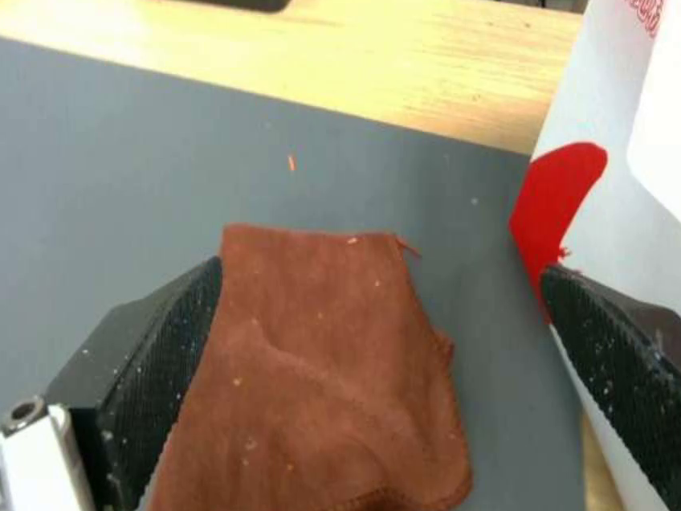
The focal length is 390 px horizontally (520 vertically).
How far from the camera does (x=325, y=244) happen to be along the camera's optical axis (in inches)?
11.03

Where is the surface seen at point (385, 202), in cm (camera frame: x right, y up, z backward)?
(3.8, 3.3, -32.9)

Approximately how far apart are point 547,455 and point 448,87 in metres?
0.292

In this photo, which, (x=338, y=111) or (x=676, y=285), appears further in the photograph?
(x=338, y=111)

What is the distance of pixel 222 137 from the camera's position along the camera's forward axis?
1.244 ft

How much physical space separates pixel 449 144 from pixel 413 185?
58 mm

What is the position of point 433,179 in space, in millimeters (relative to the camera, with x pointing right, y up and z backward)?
(82, 50, -341)

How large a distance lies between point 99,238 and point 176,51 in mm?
229

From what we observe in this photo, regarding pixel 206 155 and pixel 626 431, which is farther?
pixel 206 155

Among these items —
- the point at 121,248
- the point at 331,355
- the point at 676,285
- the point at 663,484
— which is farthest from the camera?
the point at 121,248

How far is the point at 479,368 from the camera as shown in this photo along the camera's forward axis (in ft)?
0.827

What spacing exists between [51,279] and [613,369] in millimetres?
353

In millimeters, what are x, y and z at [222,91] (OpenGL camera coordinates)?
(-126, 132, -421)

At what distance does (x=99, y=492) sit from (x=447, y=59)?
45.6 centimetres

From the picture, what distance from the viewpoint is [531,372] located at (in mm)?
249

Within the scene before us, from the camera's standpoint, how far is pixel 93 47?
1.576 ft

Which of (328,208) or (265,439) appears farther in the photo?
(328,208)

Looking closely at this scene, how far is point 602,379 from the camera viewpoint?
0.324 feet

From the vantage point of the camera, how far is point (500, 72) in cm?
42.9

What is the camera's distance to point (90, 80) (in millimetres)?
439

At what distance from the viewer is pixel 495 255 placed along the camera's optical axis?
297mm

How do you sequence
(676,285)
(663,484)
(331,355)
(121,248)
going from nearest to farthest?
(663,484)
(676,285)
(331,355)
(121,248)

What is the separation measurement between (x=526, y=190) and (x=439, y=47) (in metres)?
0.248
